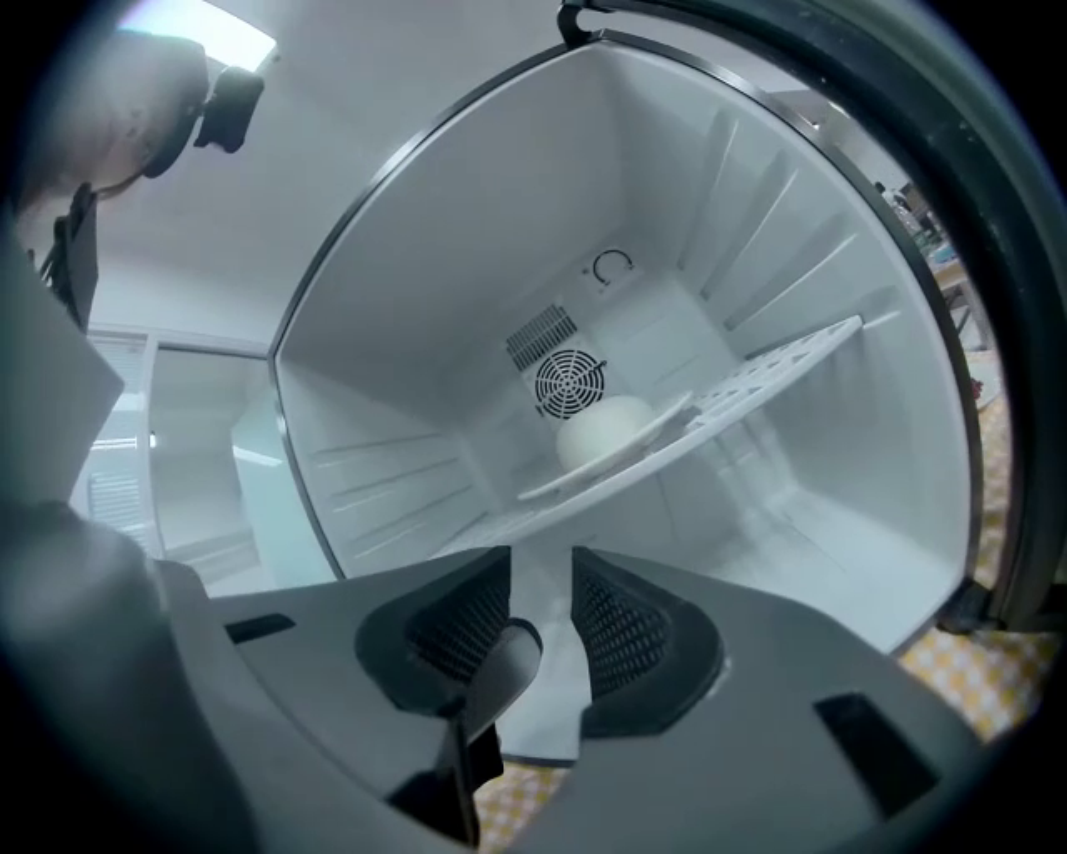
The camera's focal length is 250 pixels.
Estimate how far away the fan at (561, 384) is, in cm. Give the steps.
Actual span ~ 8.1 cm
Endpoints: (534, 384), (604, 384)
Apparent span = 604 - 534 = 70 px
Depth = focal length * actual span / apparent span = 250 * 8.1 / 70 = 28.9 cm
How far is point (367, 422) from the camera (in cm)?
23.3
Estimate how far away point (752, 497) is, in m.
0.23
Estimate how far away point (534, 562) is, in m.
0.31
